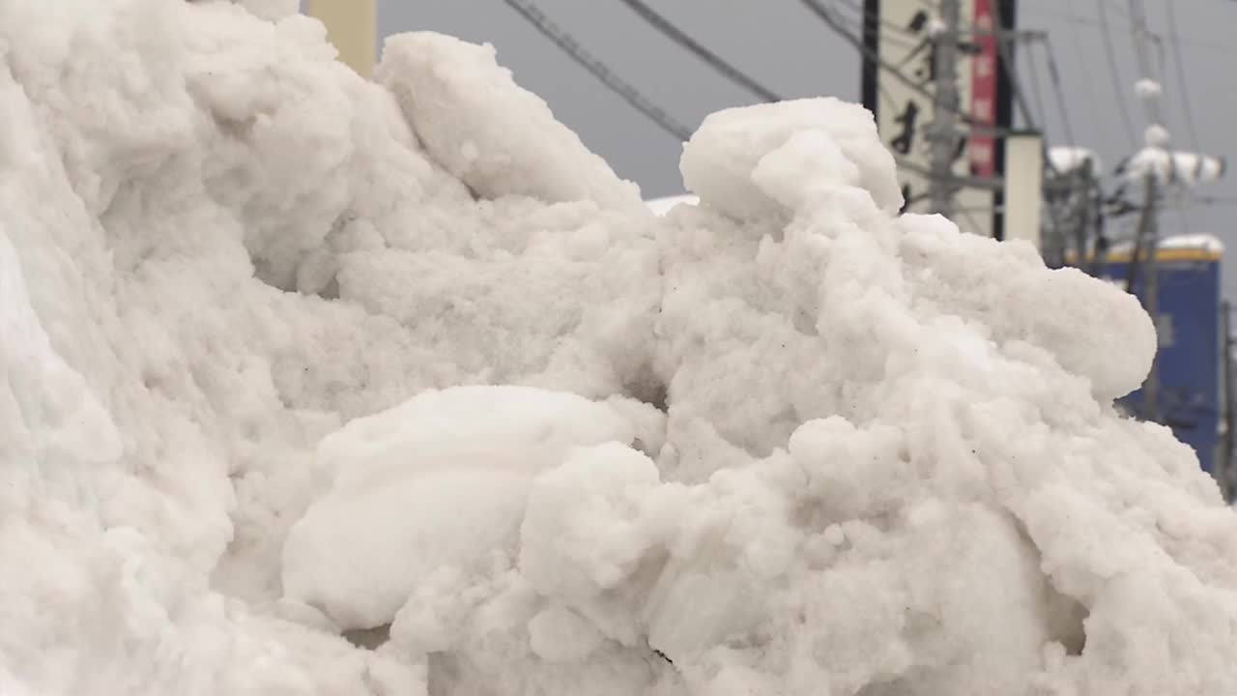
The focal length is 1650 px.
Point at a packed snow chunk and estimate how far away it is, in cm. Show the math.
Location: (429, 490)
Endpoints: (283, 587), (578, 396)
Span in pixels = √((578 - 283)² + (587 - 396)²) = 351 px
Physical span ≈ 52.0 cm
Distance from the camera = focal length × physical span / span in pixels = 1650 × 52.0 / 351 = 244.4 cm
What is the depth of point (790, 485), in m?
2.396
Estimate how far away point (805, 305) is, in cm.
250.4
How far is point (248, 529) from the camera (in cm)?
247.3
